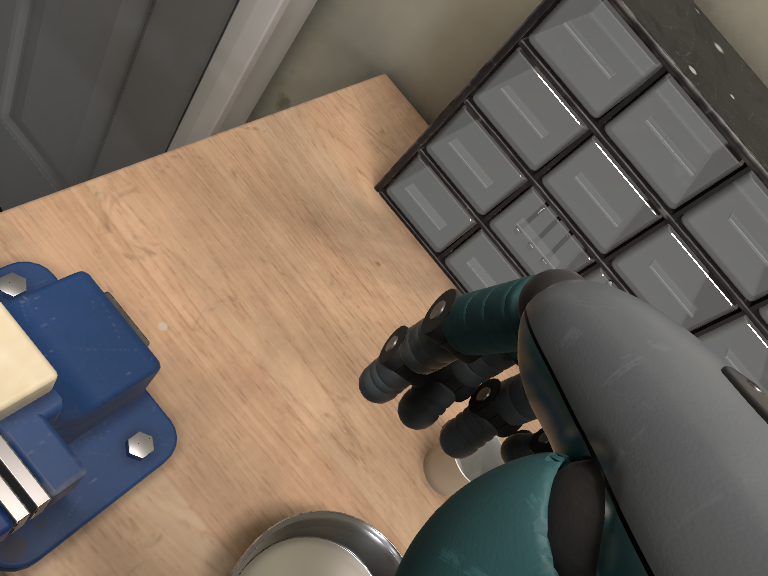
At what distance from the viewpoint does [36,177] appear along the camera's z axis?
1226 millimetres

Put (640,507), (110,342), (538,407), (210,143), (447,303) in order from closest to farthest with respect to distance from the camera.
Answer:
(640,507) < (538,407) < (447,303) < (110,342) < (210,143)

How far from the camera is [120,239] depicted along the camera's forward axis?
1.664 feet

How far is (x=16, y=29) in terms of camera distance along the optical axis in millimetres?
1053

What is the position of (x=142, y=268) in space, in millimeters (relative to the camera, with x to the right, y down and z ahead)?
(-187, -15, 506)

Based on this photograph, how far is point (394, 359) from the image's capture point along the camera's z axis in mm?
198

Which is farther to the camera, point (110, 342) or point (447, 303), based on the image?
point (110, 342)

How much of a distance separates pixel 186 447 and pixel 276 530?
89mm

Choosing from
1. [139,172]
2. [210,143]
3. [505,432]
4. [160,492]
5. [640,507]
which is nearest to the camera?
[640,507]

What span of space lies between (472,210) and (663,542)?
0.574 meters

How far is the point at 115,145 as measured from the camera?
40.63 inches

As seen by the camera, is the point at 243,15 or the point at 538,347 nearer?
the point at 538,347

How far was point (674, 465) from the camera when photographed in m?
0.084

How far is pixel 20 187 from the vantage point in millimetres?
1280

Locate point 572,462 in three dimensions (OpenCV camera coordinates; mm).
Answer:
(29, 27, 101)

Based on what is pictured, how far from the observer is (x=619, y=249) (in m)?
0.570

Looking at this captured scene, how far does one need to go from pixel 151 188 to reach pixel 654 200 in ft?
1.360

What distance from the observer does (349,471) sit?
20.45 inches

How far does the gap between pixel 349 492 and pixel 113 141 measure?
30.04 inches

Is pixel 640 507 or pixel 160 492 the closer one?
pixel 640 507

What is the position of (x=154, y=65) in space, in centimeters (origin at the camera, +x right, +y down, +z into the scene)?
(-31.4, -30.5, 89.5)

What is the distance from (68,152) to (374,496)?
35.62 inches

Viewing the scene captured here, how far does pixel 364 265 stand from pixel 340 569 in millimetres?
280
